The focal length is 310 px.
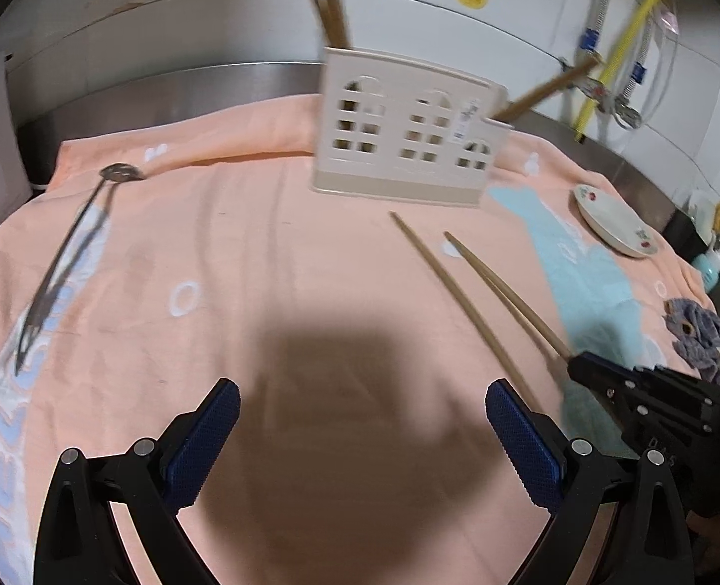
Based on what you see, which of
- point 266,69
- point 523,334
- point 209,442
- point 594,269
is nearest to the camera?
point 209,442

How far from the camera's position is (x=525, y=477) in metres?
0.069

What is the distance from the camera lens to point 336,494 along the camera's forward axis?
0.123m

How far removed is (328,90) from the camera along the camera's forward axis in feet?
0.706

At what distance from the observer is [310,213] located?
0.854ft

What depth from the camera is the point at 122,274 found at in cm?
18.1

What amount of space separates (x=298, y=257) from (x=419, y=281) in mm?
92

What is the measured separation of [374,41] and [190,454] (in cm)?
41.7

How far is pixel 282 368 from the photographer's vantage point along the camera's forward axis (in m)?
0.163

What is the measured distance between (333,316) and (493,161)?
0.239 m

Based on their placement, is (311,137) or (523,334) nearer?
(523,334)

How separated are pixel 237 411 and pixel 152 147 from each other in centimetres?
35.8

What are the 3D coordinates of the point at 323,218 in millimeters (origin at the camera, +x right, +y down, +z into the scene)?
(-32, -64, 259)

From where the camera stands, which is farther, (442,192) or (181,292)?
(442,192)

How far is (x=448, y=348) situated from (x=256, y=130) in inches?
11.51

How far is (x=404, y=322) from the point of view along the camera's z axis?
198 mm

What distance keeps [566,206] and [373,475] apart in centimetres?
47.6

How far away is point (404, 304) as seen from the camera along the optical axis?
0.209 meters

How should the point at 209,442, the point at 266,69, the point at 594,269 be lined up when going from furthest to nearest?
the point at 594,269
the point at 266,69
the point at 209,442

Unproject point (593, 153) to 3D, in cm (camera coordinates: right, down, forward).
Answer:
(44.3, -26.7, 41.3)

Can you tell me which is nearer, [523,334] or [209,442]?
[209,442]

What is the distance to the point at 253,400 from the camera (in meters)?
0.147

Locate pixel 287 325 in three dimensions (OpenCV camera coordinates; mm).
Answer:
(-44, 20, 182)
